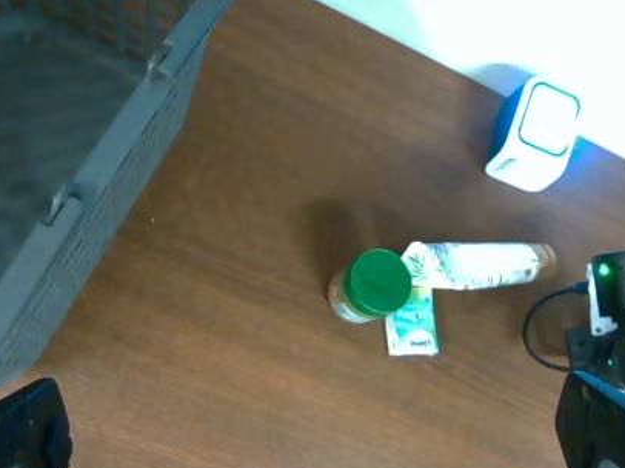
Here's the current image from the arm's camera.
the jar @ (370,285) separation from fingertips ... 410 millimeters
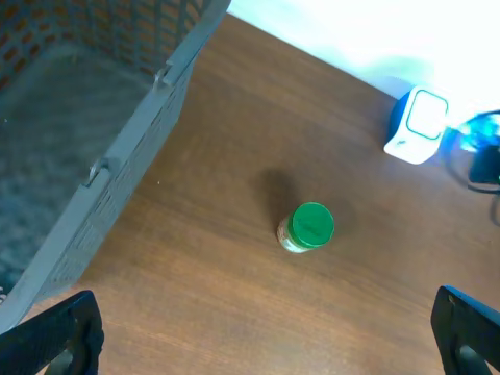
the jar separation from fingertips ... 400 millimeters
